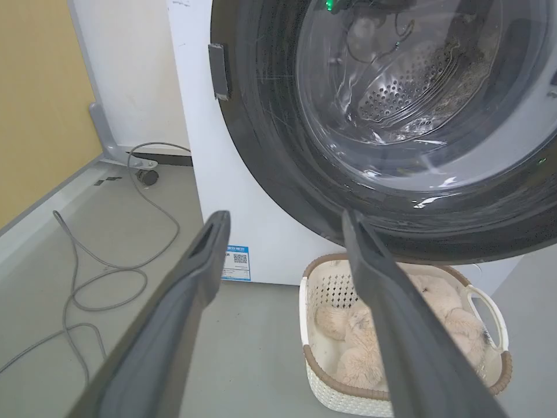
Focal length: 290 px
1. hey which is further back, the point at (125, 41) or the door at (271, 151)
the point at (125, 41)
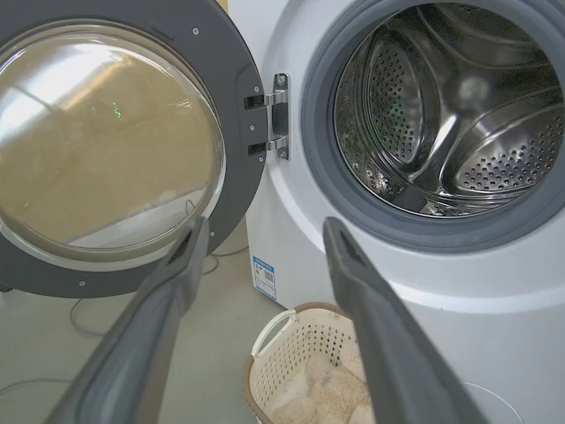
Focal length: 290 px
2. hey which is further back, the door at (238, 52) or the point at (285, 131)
the point at (285, 131)
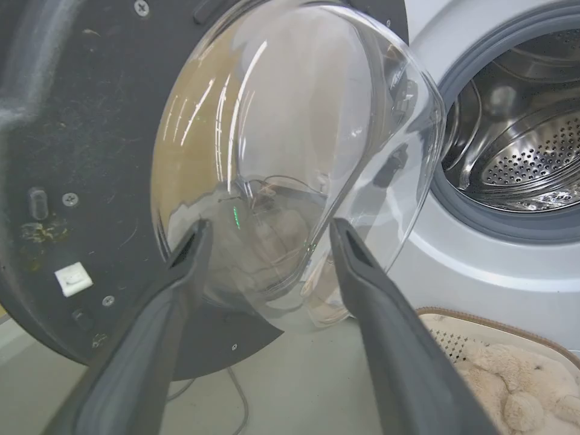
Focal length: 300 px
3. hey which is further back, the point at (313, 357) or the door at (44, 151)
the point at (313, 357)
